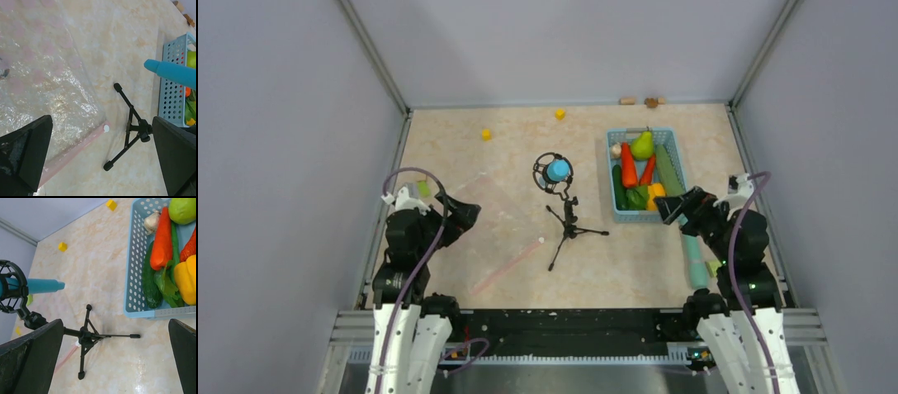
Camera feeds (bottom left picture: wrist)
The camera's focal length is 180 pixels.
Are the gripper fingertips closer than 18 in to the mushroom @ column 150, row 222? Yep.
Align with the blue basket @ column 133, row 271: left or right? From what I can see, right.
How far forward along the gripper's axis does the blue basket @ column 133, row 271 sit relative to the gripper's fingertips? It's 19.9 cm.
